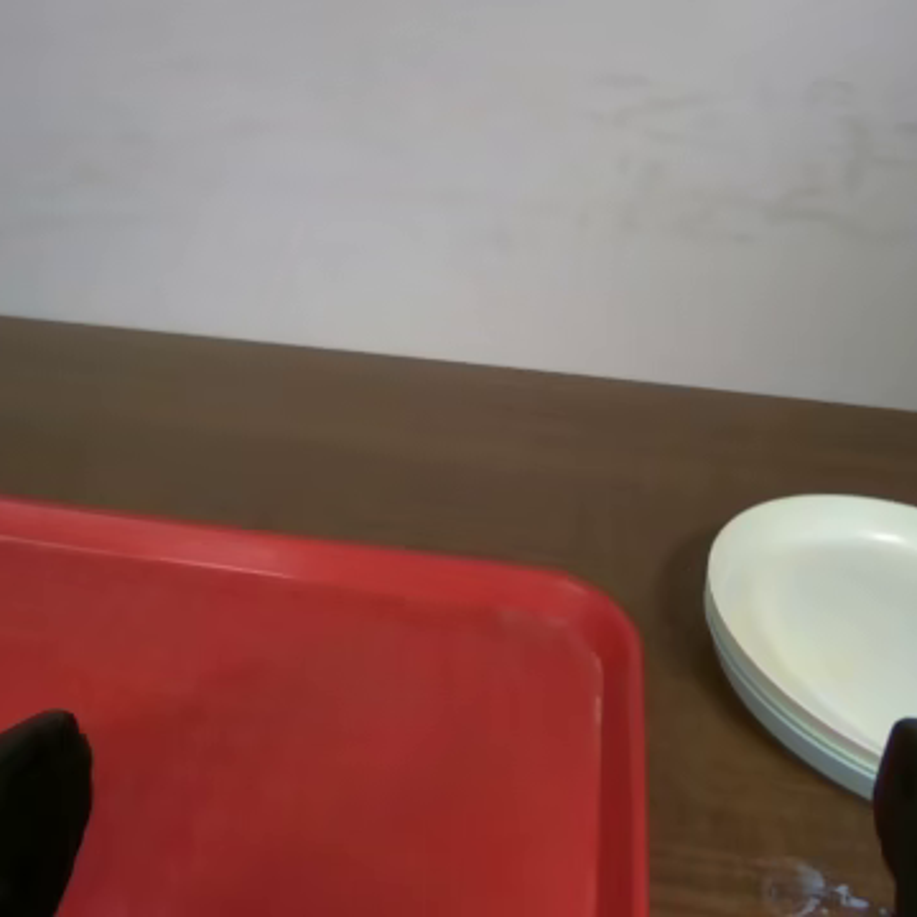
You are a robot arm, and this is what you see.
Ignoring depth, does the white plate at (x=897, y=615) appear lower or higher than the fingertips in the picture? higher
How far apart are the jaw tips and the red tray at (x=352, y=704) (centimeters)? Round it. 24 cm
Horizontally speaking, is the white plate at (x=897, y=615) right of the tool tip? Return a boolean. true
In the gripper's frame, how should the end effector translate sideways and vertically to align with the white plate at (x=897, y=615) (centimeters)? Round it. right: 19 cm, down: 16 cm
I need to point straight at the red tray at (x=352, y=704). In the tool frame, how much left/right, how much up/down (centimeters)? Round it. left: 5 cm, down: 15 cm
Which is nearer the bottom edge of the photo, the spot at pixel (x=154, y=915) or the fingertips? the spot at pixel (x=154, y=915)
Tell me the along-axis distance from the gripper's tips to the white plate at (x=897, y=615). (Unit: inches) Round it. 10 in
